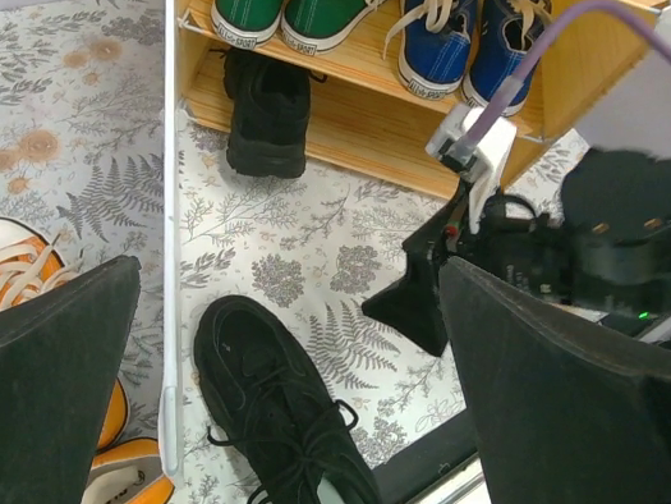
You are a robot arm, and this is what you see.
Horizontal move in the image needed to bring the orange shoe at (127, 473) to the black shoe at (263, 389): right.
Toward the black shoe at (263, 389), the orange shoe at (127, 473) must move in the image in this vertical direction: up.
